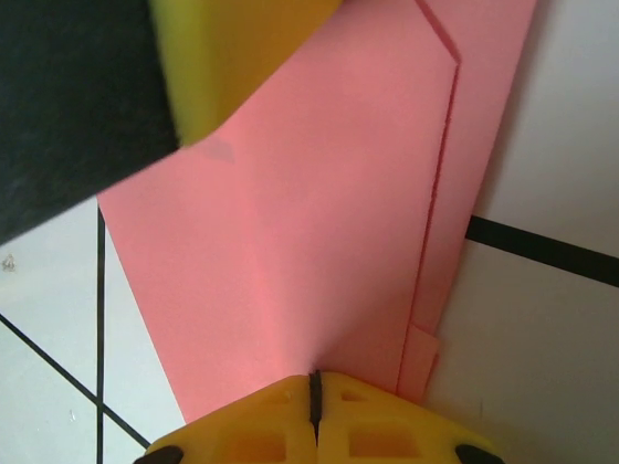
> Depth estimate for the paper seen at (x=331, y=190), please. [cm] A rough figure will do. Reply in plain English.
Close to 8 centimetres.
> Depth estimate for the surface at (x=512, y=285), please. [cm] A rough figure will do. Reply in plain English.
Close to 7 centimetres.
> Depth estimate for the surface at (x=202, y=269), please. [cm] A rough figure will do. Reply in plain English.
Close to 11 centimetres.
